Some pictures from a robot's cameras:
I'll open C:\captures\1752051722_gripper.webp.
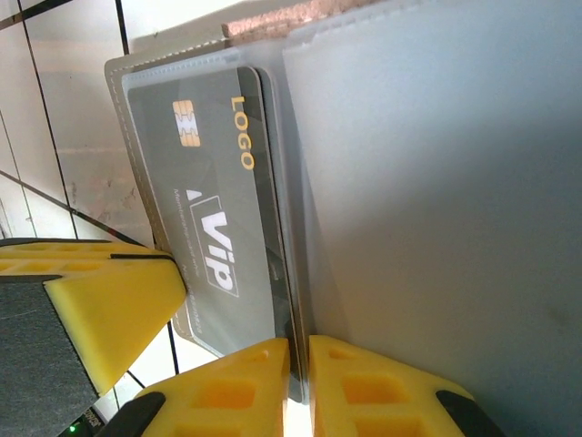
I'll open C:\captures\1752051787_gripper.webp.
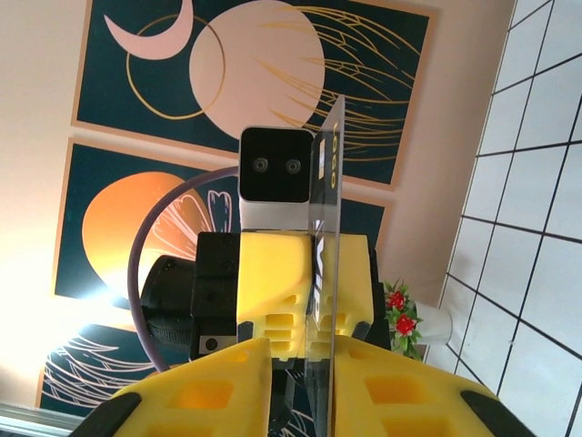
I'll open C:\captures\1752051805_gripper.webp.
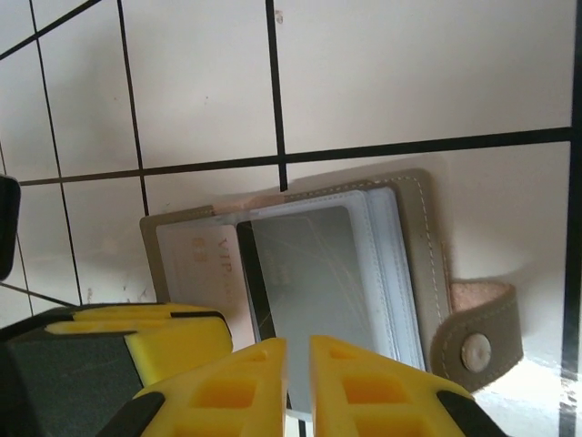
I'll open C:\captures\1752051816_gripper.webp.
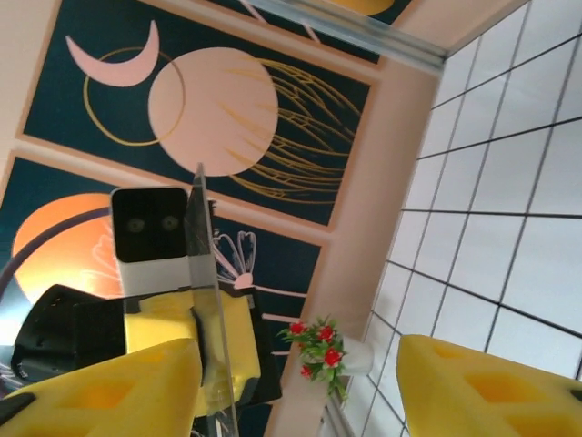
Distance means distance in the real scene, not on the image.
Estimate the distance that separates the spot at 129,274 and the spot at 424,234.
Approx. 48.4 cm.
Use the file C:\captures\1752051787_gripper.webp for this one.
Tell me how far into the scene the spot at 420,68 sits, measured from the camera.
Approx. 64.9 cm.
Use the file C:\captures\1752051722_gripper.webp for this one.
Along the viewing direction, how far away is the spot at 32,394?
Approx. 9.4 cm.
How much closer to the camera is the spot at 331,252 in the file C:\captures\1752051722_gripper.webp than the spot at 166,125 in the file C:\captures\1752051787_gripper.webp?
59.6 cm.
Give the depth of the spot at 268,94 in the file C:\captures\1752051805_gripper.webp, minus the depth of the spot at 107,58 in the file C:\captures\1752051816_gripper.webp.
-52.4 cm.
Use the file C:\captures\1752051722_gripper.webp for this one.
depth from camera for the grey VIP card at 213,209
Approx. 9.6 cm.
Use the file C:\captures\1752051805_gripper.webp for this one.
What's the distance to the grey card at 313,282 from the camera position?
Approx. 14.1 cm.
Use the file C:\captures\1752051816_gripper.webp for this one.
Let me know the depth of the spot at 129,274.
Approx. 19.7 cm.
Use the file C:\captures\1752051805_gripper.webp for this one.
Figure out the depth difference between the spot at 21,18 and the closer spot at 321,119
Approx. 11.6 cm.
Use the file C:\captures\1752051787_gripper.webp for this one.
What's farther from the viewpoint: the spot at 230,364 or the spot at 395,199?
The spot at 395,199.
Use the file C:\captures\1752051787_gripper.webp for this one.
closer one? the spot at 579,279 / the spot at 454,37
The spot at 579,279.
